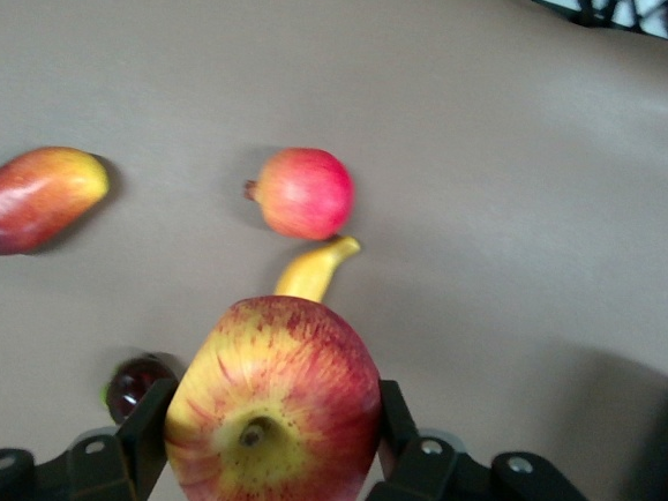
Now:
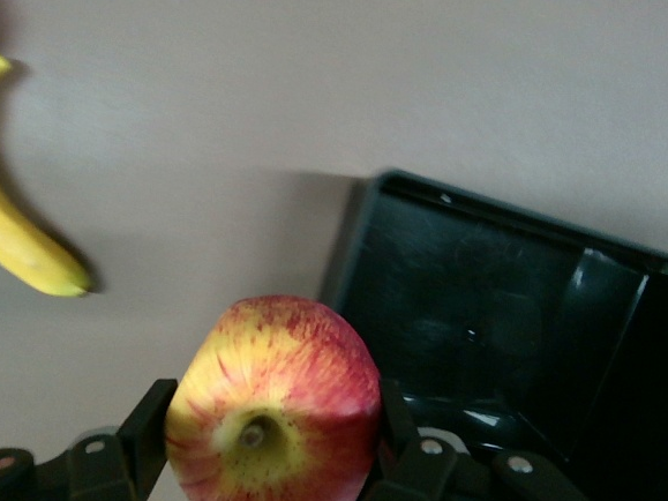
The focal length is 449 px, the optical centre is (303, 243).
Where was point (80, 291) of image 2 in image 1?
hidden
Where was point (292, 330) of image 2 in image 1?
moved
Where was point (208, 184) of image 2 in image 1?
[484, 357]
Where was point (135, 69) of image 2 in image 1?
[448, 258]
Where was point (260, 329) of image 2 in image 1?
moved
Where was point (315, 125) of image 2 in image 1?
[579, 320]
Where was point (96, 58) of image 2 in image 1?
[419, 245]
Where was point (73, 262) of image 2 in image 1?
hidden
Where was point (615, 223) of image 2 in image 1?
out of view
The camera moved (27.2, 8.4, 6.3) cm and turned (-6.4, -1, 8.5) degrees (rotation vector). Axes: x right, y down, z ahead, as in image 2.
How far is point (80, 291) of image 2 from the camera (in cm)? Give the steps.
In image 1: hidden, so can't triangulate
Depth: about 35.9 cm
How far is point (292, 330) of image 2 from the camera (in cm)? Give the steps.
In image 1: it moved, so can't triangulate
Depth: about 13.6 cm
